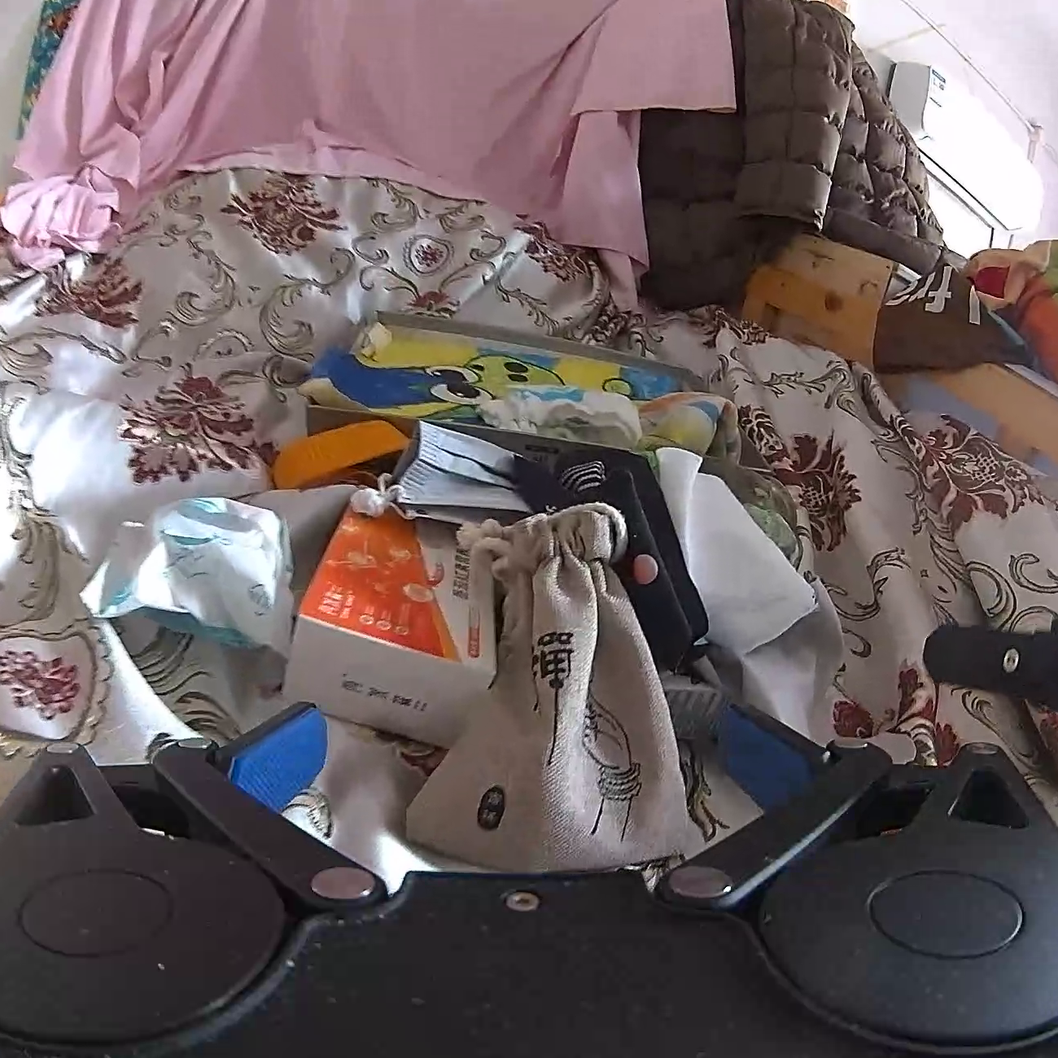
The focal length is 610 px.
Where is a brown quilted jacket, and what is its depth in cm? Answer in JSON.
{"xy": [784, 146], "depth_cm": 63.3}
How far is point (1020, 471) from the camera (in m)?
0.357
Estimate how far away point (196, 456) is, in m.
0.322
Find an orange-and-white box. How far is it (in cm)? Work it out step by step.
Pixel: (386, 619)
Opposite edges: (307, 590), (495, 662)
Apparent span = sqrt((495 - 307)**2 + (662 - 590)**2) = 201 px
True span ~ 7.6 cm
Distance from the camera = focal length * true span / apparent span = 610 * 7.6 / 201 = 23.1 cm
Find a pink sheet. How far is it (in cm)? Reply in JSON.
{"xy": [353, 105], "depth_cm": 80.4}
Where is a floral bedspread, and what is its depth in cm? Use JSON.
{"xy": [69, 455], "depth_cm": 26.3}
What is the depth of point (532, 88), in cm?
88.4
